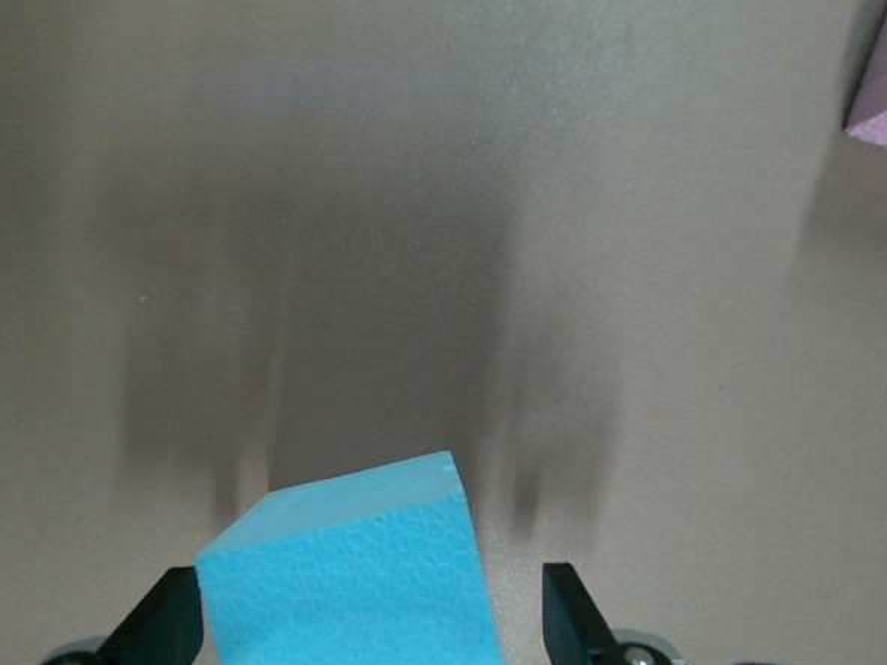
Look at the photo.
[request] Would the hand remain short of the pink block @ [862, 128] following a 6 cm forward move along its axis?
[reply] No.
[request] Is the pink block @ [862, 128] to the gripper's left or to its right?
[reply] Right.
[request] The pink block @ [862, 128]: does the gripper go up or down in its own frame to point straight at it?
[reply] Up.
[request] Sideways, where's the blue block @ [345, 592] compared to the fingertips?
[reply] Left by 0.3 cm.
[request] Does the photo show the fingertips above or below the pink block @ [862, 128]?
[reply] Below.
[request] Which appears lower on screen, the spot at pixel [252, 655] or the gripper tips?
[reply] The spot at pixel [252, 655].
